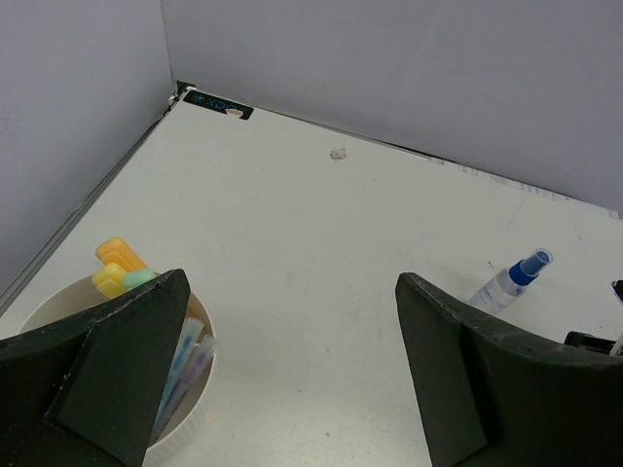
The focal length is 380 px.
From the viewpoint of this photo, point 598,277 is 523 millimeters away.
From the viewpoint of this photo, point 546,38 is 468 millimeters away.
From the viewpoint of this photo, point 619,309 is 495 millimeters away.
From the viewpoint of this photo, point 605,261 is 543 millimeters away.
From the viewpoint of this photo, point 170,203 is 487 millimeters away.
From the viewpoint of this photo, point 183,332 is 287 millimeters away.
